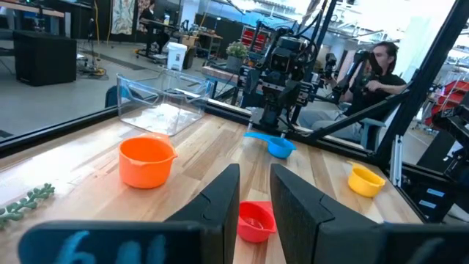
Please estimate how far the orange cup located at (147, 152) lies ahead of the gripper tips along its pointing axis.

Looks like 27.9 centimetres.

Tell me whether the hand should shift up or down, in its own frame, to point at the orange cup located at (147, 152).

Move the gripper down.

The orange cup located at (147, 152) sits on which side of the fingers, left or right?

Left, no doubt.

